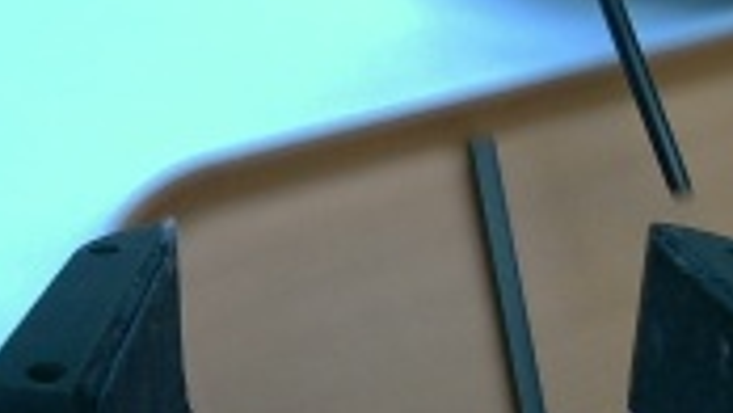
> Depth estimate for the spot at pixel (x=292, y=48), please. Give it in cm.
23.2
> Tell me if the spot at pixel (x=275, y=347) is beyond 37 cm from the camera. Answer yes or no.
No
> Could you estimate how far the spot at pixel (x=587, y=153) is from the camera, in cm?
22.0
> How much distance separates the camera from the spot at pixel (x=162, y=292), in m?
0.096
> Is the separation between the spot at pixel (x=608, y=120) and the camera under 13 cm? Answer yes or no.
No
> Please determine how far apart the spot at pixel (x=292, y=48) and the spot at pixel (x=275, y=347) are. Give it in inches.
3.3
